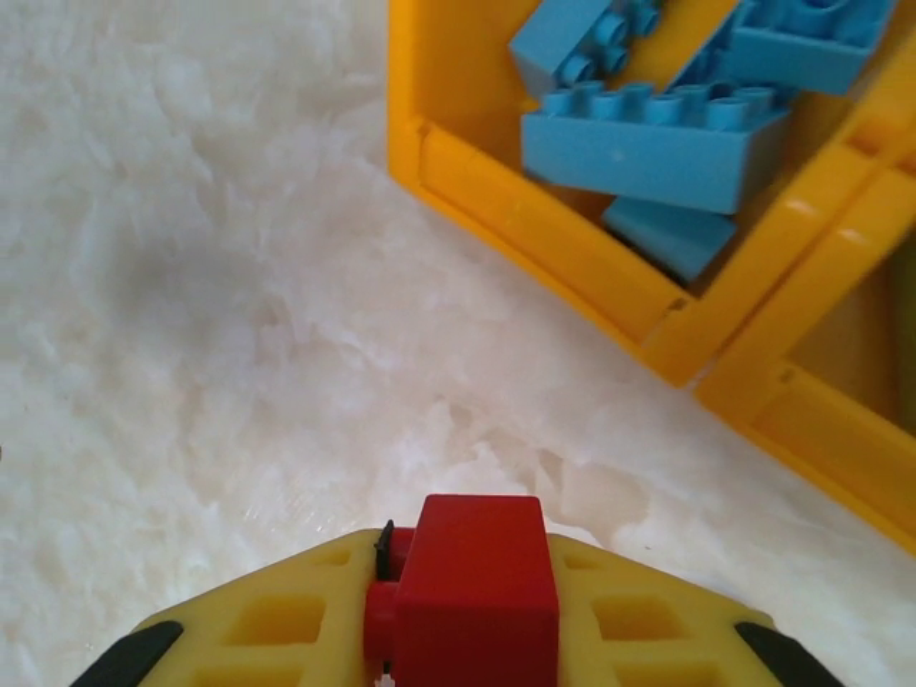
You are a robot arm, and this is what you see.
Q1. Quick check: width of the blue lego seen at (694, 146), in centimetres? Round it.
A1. The width of the blue lego seen at (694, 146) is 3 cm.

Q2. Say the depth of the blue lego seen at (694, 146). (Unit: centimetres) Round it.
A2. The blue lego seen at (694, 146) is at a depth of 13 cm.

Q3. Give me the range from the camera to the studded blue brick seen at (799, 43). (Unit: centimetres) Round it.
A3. Measured from the camera, the studded blue brick seen at (799, 43) is 14 cm away.

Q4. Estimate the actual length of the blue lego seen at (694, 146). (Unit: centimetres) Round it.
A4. Along its longest axis, the blue lego seen at (694, 146) measures 7 cm.

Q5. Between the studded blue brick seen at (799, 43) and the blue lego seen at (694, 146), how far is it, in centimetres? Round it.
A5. From the blue lego seen at (694, 146) to the studded blue brick seen at (799, 43) it is 4 cm.

